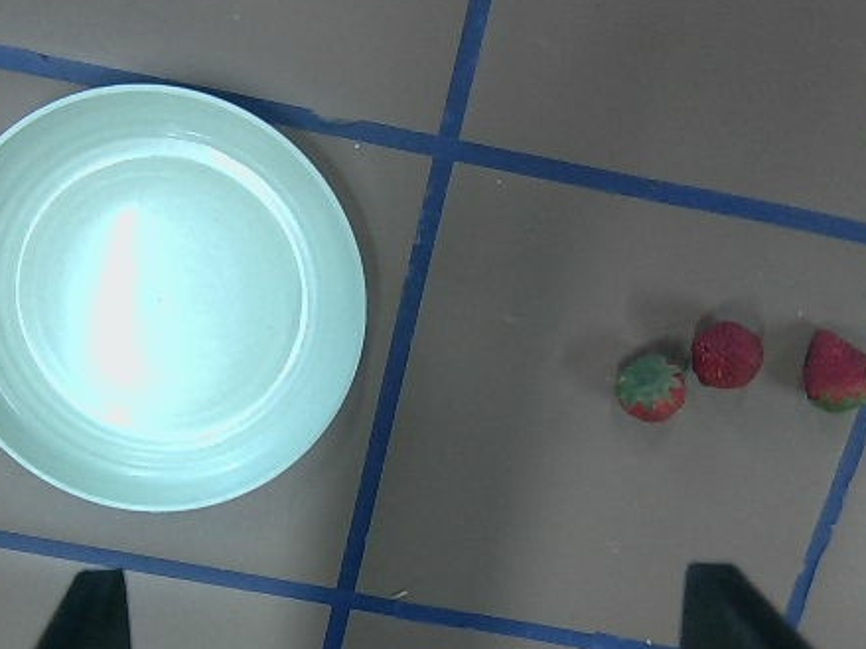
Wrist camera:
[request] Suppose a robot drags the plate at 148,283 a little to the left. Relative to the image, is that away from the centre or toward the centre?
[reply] away from the centre
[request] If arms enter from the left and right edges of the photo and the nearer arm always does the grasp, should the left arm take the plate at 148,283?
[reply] yes
